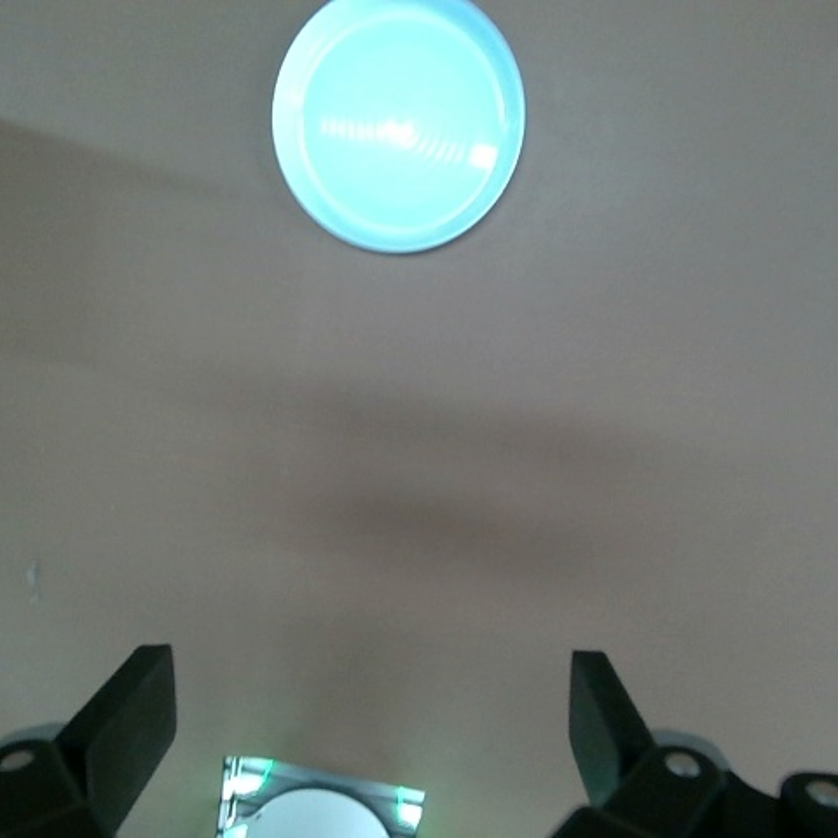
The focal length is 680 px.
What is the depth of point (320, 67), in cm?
49.9
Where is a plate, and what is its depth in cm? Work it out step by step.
Location: (397, 105)
Edge pixels: (273, 126), (522, 126)
Size in pixels = 522 - 273 = 249 px
True size ≈ 18.5 cm
Distance = focal length × true size / size in pixels = 680 × 18.5 / 249 = 50.5 cm
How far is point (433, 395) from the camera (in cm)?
55.3
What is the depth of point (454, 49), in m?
0.49
